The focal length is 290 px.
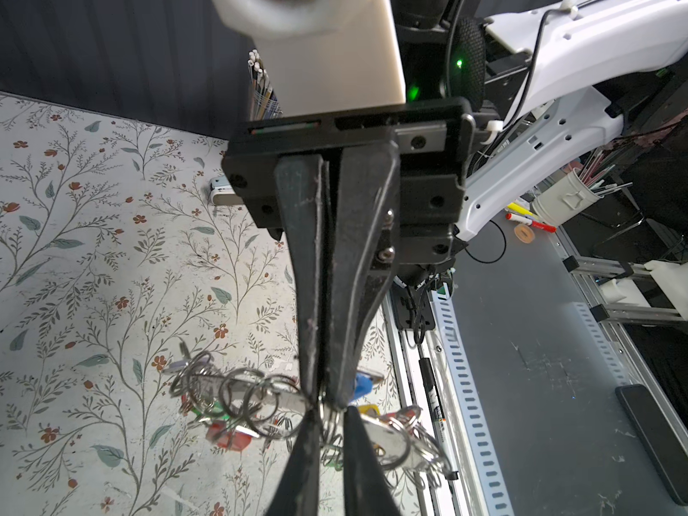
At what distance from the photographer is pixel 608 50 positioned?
9.39 inches

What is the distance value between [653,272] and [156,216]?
3.760 ft

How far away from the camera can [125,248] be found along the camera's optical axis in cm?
39.3

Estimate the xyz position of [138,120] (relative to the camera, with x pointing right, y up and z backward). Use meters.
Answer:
(-0.418, 0.262, -0.569)

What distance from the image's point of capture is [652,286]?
2.591 ft

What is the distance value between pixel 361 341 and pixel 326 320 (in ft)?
0.054

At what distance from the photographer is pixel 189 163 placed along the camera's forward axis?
506mm

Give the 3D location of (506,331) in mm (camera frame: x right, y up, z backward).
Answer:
(300, -127, -552)

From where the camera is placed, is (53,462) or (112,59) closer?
(53,462)

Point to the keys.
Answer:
(363, 385)

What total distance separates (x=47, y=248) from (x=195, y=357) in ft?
0.781

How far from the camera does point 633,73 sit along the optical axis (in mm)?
288

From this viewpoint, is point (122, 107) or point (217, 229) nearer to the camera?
point (217, 229)

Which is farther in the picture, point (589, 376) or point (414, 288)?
point (589, 376)

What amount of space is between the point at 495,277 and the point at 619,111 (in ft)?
1.191

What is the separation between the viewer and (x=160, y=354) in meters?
0.343

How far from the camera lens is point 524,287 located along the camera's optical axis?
63.2 cm

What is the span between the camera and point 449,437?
410mm
